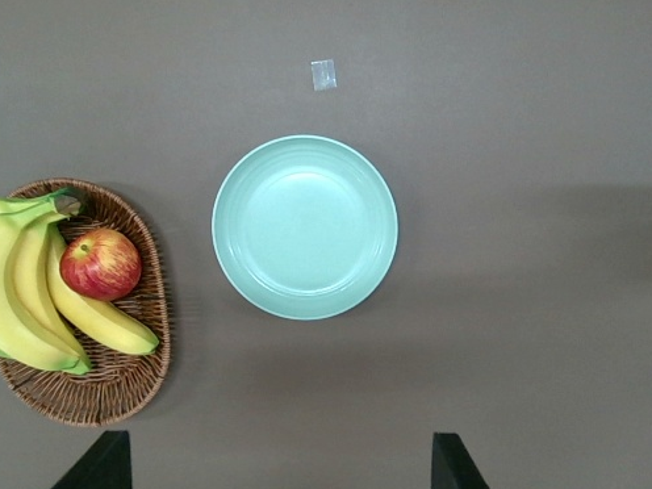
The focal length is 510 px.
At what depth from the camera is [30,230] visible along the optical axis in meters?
0.50

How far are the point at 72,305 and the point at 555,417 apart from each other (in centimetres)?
55.4

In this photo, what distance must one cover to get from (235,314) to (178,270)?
83 millimetres

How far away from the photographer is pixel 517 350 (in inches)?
22.87

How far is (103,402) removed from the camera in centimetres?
58.1

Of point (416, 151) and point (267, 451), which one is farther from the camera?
point (267, 451)

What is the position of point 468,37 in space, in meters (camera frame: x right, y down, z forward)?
(0.150, -0.217, 0.538)

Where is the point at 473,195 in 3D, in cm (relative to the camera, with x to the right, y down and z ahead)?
(16.1, -5.4, 55.9)

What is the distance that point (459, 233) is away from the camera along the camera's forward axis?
0.56 meters

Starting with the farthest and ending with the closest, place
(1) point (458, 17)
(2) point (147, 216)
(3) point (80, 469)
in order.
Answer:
(2) point (147, 216), (1) point (458, 17), (3) point (80, 469)

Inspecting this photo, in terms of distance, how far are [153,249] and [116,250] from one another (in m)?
0.04

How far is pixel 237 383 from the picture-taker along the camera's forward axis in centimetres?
59.4

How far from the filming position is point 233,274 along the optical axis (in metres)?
0.55

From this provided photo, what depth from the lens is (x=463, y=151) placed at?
1.816ft

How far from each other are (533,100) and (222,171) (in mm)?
342

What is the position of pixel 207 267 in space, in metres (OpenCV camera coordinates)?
(-0.135, 0.026, 0.577)

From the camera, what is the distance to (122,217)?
21.49 inches

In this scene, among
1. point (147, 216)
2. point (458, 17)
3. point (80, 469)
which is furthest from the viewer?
point (147, 216)

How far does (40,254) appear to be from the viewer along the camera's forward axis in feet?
1.68

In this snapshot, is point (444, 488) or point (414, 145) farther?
point (414, 145)

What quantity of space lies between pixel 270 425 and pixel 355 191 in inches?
11.52

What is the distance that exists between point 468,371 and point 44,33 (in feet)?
1.98

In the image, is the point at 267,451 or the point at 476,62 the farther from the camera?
the point at 267,451
